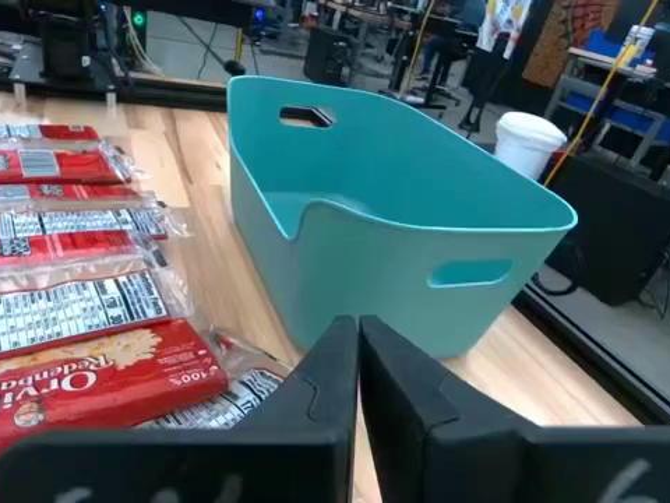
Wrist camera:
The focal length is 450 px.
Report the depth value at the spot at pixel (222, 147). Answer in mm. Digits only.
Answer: 574
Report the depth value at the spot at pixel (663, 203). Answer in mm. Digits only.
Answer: 2083
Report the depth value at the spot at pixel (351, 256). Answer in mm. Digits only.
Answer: 229
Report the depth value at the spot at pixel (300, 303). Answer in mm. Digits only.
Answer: 270
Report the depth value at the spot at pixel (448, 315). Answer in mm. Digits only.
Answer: 275
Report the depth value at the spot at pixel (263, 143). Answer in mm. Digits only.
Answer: 442
